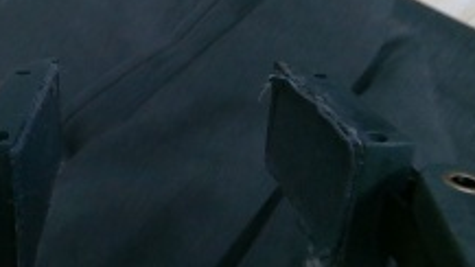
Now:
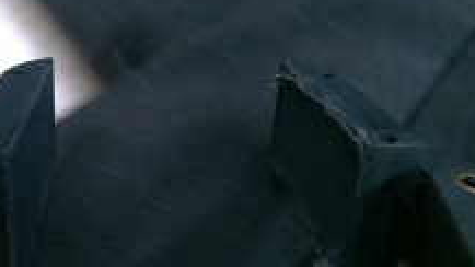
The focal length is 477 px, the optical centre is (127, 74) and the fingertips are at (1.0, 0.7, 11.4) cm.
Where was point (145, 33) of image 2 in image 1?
[76, 131]
